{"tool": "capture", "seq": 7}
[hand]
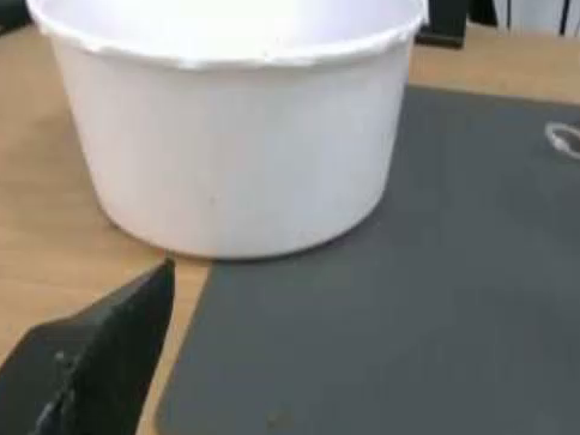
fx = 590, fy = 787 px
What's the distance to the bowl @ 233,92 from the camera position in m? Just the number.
0.272
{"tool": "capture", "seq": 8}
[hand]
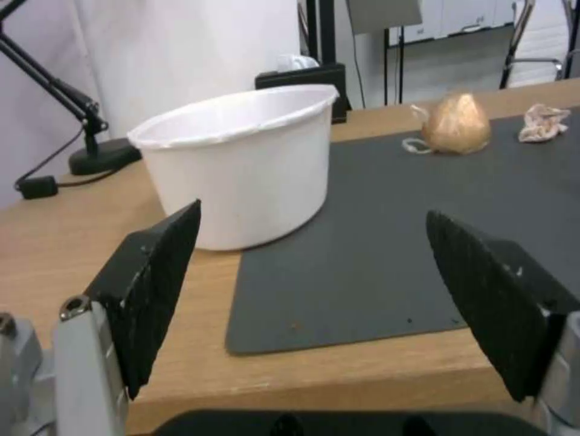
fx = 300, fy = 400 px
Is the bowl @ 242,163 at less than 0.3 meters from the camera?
Yes.
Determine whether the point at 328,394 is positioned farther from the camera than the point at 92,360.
Yes.
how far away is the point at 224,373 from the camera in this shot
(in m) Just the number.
0.181
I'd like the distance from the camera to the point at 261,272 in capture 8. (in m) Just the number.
0.252
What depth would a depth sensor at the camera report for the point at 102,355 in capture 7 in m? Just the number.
0.097
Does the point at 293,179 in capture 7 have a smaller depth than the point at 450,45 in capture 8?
Yes.
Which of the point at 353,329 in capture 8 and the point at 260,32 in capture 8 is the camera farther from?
point at 260,32 in capture 8
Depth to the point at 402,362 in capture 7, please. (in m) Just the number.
0.261
